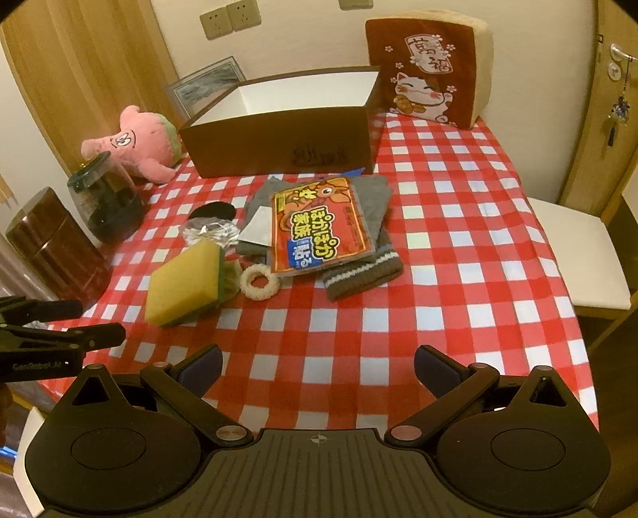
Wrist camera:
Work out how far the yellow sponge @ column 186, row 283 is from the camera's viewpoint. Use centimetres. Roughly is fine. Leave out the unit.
30
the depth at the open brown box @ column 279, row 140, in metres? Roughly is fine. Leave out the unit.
0.43
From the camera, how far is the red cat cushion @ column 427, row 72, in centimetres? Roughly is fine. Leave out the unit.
44
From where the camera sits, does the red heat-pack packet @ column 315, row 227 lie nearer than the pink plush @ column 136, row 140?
Yes
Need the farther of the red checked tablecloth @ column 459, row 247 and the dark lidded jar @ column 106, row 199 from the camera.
dark lidded jar
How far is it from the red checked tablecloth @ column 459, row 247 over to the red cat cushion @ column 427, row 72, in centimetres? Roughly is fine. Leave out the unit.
37
